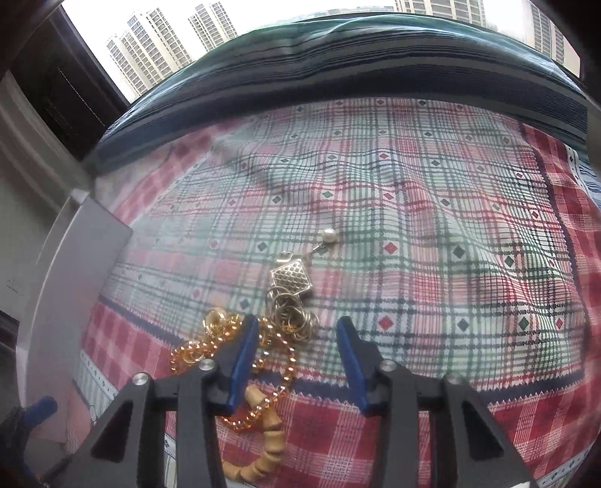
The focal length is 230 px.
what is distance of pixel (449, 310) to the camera 12.0 centimetres
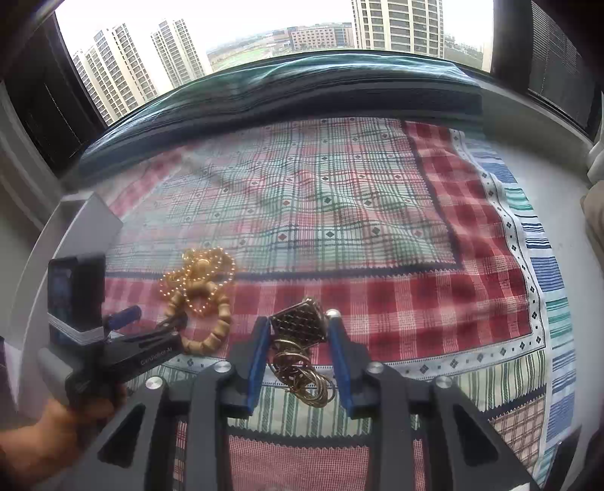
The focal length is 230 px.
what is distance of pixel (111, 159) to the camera 47.6 centimetres
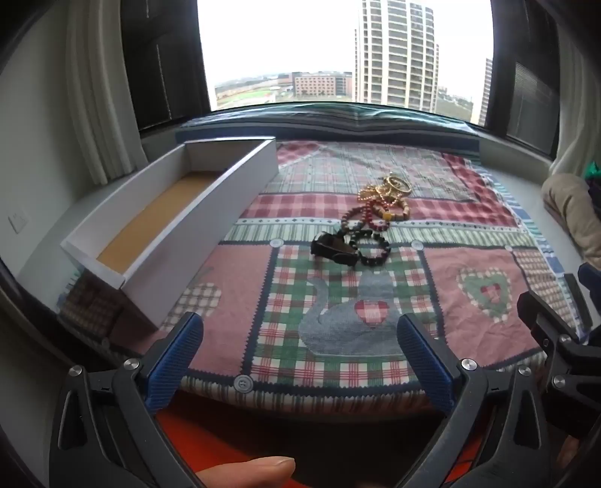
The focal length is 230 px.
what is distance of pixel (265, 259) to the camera 35.8 centimetres
